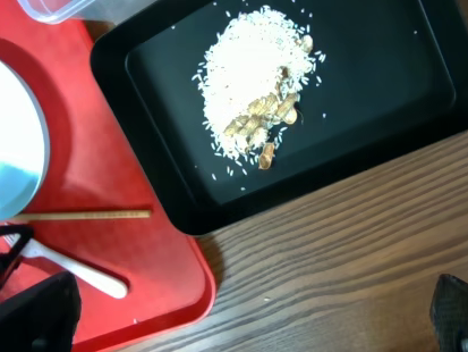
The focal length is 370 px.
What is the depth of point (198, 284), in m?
0.38
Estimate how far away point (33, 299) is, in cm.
7.6
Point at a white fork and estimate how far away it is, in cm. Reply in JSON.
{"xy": [105, 283], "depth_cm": 39.0}
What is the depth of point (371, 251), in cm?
33.4
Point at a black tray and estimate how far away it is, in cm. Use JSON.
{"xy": [400, 95], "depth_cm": 29.8}
